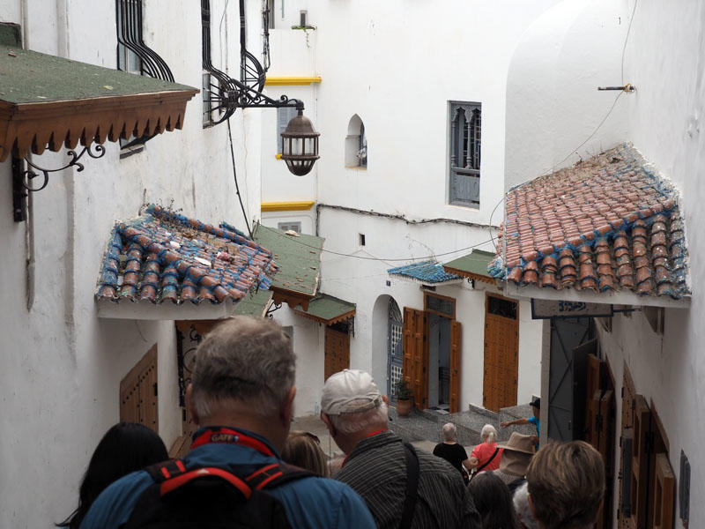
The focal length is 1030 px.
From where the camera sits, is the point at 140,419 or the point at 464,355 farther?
the point at 464,355

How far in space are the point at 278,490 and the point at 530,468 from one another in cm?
179

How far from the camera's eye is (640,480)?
6.95 metres

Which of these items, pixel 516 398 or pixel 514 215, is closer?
pixel 514 215

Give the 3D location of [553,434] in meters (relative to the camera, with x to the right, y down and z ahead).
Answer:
(2.22, 1.87, 11.36)

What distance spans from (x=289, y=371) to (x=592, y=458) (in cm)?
170

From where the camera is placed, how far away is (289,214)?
2317 centimetres

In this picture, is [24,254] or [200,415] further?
[24,254]

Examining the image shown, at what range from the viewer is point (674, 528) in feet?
19.1

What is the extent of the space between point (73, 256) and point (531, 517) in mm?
3227

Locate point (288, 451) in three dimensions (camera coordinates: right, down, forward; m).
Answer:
(-0.24, 0.72, 3.95)

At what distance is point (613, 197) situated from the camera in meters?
7.27

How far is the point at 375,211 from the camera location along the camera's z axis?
21656 mm

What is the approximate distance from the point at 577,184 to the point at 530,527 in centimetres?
484

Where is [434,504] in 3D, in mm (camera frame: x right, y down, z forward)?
(277, 817, 3504)

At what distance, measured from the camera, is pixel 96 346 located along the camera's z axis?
6.85m

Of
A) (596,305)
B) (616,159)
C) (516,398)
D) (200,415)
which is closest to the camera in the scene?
(200,415)

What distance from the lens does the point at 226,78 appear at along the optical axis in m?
12.0

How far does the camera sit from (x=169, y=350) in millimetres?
9820

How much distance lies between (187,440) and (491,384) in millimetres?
8946

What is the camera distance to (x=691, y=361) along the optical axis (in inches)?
212

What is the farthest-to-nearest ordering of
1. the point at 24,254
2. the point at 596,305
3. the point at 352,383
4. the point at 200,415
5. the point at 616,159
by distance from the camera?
the point at 616,159
the point at 596,305
the point at 24,254
the point at 352,383
the point at 200,415

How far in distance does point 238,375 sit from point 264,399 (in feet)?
0.29
